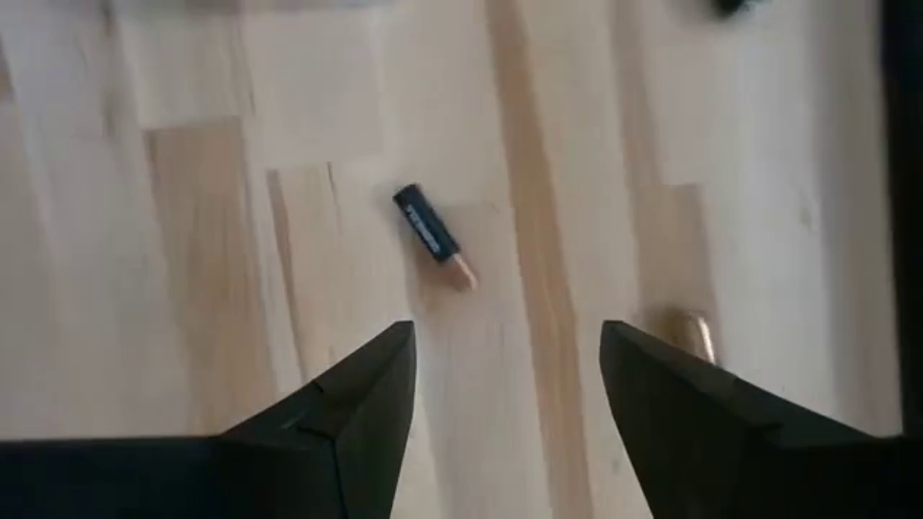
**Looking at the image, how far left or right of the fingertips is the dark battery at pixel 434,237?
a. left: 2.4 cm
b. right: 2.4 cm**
a. left: 2.4 cm

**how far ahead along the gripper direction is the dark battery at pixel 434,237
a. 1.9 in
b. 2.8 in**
b. 2.8 in

